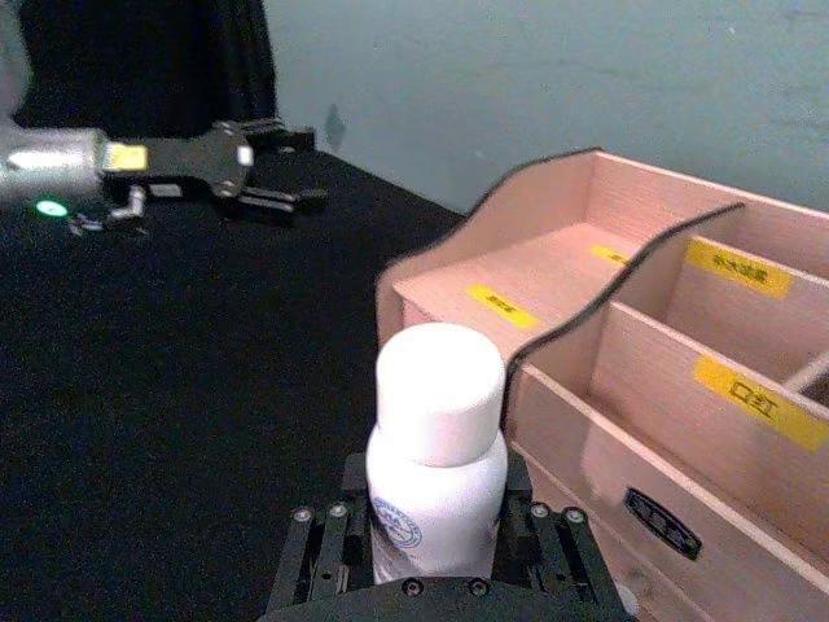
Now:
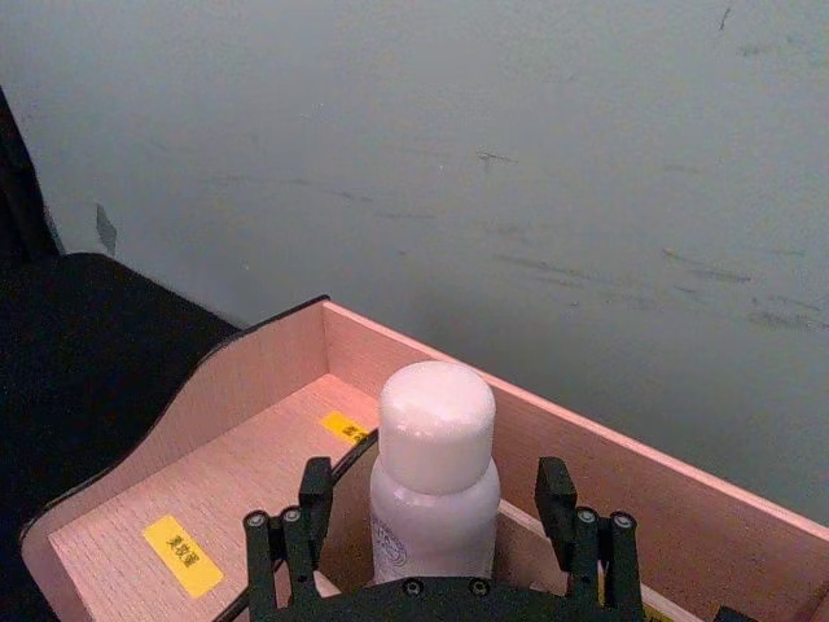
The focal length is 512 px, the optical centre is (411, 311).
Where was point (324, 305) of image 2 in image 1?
[597, 154]
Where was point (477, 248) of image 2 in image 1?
[752, 114]
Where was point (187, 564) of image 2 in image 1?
[507, 311]
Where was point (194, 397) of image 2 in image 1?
[497, 205]
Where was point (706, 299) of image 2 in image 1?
out of view
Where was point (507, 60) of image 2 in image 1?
out of view
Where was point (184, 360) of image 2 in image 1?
[414, 230]
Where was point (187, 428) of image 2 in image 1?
[486, 231]
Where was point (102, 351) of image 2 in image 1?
[345, 217]
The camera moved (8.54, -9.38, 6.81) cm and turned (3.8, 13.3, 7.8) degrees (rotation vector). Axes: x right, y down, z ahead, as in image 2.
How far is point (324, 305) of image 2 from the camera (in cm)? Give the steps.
Match in image 1: (597, 154)
Lens distortion: small
Corrected for the turn = (597, 154) rotated by (-3.8, -13.3, -7.8) degrees = (450, 183)
Disparity in x = 450 − 324 = 126 px
Pixels from centre = 450 − 411 = 39 px
Depth = (focal length × move right − pixels from centre × move ahead) / disparity = (512 × 8.54 − 39 × 6.81) / 126 = (4372.48 − 265.59) / 126 = 4106.89 / 126 = 32.6 cm
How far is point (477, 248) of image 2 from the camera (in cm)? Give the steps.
Match in image 1: (752, 114)
Lens distortion: small
Corrected for the turn = (752, 114) rotated by (-3.8, -13.3, -7.8) degrees = (573, 140)
Disparity in y = 140 − 248 = -108 px
Pixels from centre = 140 − 311 = -171 px
Depth = (focal length × move down − pixels from centre × move ahead) / disparity = (512 × (-9.38) − (-171) × 6.81) / (-108) = (-4802.56 − (-1164.51)) / (-108) = -3638.05 / (-108) = 33.7 cm
